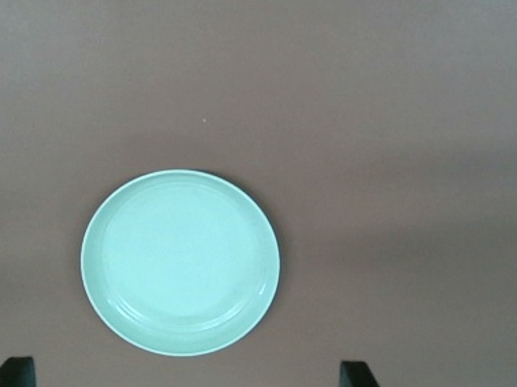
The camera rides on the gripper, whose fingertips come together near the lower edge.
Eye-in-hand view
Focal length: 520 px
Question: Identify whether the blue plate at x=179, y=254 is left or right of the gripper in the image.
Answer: Left.

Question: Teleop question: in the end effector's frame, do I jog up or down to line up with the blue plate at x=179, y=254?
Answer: Down.

